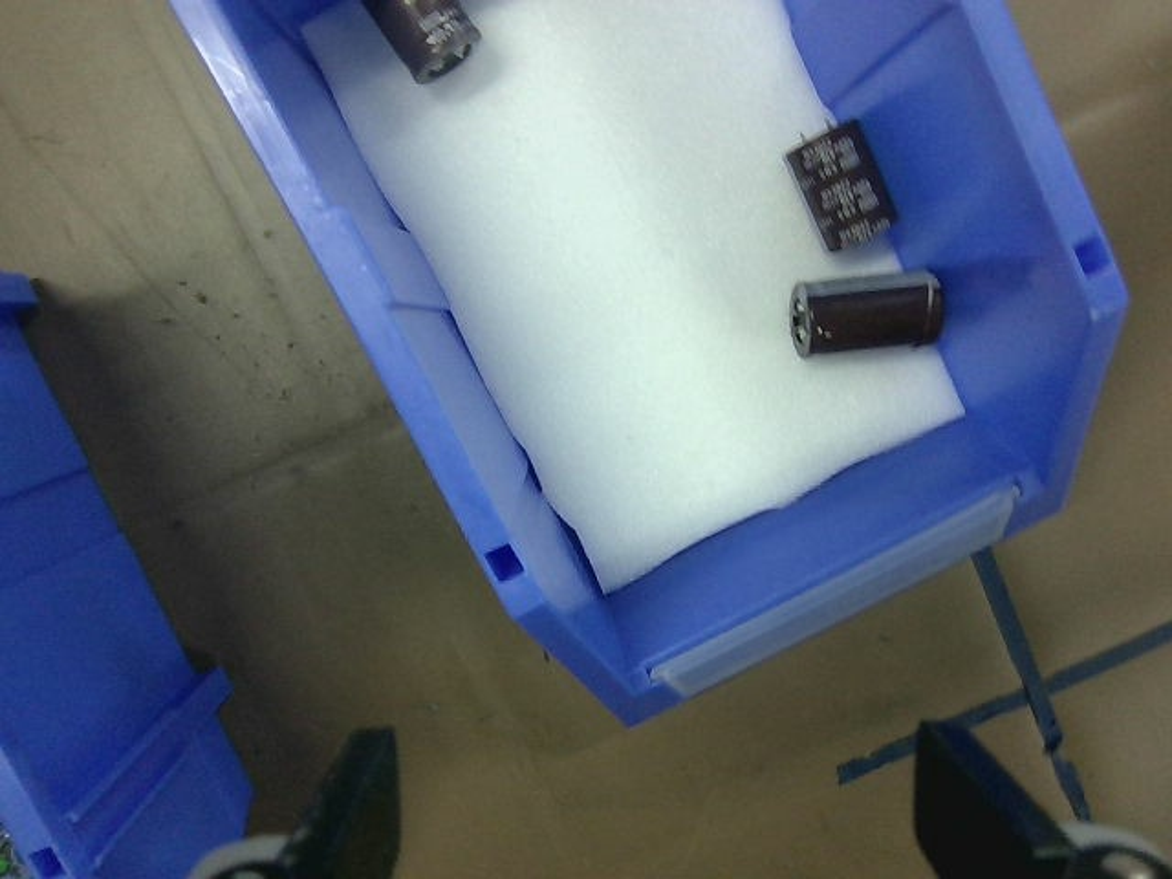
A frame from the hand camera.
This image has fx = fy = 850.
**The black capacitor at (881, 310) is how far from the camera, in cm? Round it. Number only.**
31

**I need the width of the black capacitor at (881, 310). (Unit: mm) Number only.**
27

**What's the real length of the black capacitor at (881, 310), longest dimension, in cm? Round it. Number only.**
6

